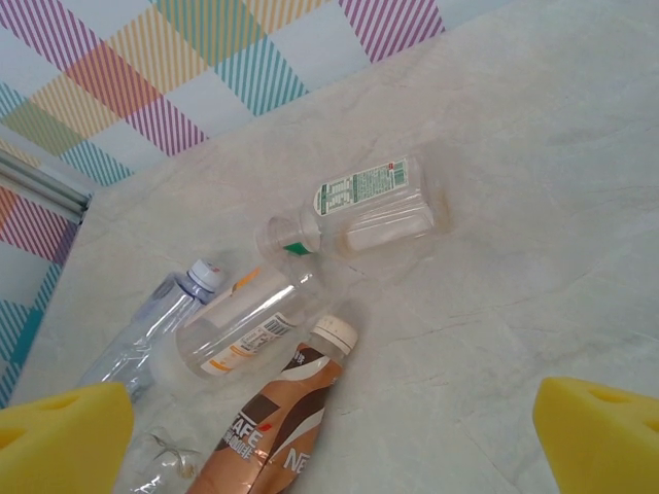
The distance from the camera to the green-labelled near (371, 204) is 29.2 centimeters.
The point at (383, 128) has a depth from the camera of 40.1 centimeters.
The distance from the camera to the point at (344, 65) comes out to 47.7 centimeters.
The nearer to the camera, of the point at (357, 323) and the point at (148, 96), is the point at (357, 323).
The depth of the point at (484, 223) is 29.9 centimeters.
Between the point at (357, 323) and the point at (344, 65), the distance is 31.9 centimeters.
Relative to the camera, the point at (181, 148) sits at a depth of 61.6 centimeters.
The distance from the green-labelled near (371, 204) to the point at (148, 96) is 39.9 centimeters.
